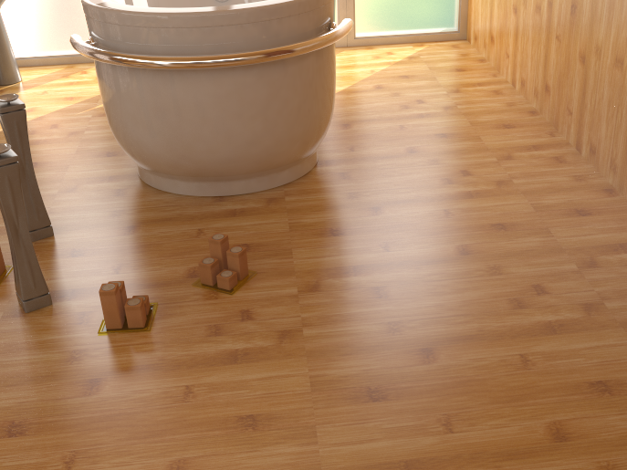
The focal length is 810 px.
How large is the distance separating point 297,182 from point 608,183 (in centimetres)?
112

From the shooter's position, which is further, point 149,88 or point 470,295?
point 149,88

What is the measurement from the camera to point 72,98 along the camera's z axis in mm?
4009

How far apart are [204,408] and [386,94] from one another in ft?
7.62

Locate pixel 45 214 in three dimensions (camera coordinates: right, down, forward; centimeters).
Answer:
(-88, -7, 267)

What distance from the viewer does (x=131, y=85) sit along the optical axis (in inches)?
104

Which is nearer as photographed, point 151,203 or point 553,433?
point 553,433

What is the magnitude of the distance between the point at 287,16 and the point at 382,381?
4.04 feet

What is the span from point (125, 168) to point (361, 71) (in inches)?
60.3

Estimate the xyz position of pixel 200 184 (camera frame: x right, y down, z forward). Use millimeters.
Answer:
(-405, -180, 2911)

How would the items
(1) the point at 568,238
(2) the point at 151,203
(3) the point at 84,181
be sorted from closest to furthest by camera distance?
(1) the point at 568,238
(2) the point at 151,203
(3) the point at 84,181

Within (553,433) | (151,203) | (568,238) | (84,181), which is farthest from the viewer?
(84,181)

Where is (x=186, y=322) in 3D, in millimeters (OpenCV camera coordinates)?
(-347, 240, 2220)

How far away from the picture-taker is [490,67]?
4191 mm

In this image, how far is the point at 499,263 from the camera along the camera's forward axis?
2426 mm

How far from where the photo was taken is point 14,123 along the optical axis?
8.22 feet

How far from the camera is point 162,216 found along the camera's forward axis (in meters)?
2.81

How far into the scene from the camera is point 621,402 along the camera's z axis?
1.85 m

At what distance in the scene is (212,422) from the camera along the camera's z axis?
6.09ft

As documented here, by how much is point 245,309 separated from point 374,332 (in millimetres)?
375

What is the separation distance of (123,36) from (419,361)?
139 centimetres

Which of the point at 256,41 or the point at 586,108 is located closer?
the point at 256,41

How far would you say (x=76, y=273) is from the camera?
249 centimetres
